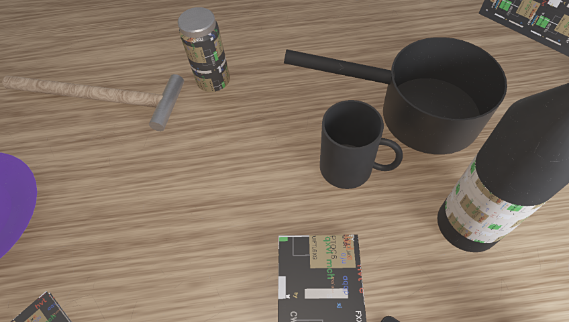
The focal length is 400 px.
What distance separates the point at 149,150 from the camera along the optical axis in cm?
67.6

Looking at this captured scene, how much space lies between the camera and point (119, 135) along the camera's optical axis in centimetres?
69.5

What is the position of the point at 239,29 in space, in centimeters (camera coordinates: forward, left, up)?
(82.3, 9.2, 27.2)

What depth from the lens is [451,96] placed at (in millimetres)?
701

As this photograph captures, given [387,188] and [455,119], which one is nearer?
[455,119]

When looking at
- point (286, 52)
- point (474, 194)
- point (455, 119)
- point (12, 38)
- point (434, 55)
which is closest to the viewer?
point (474, 194)

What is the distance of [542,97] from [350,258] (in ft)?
0.97

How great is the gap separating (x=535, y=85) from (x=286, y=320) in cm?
59.5

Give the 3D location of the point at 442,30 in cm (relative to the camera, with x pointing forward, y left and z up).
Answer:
(79.3, -31.5, 26.0)

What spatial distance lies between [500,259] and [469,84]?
0.989ft

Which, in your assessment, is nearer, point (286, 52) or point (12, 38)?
point (286, 52)

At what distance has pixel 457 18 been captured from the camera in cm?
80.9

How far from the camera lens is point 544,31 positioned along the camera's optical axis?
58.9cm

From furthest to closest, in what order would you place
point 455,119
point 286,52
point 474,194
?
point 286,52 → point 455,119 → point 474,194

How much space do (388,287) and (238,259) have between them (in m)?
0.21

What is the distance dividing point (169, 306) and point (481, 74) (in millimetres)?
599

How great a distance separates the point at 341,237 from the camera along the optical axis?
55.4cm

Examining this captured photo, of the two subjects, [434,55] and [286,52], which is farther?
[434,55]

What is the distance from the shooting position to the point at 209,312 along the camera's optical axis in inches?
21.07

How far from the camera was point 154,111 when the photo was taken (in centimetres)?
69.4

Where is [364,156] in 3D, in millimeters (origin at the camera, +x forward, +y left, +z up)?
(544, -110, 6)

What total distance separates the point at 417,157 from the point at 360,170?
5.03 inches

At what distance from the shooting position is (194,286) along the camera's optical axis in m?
0.55
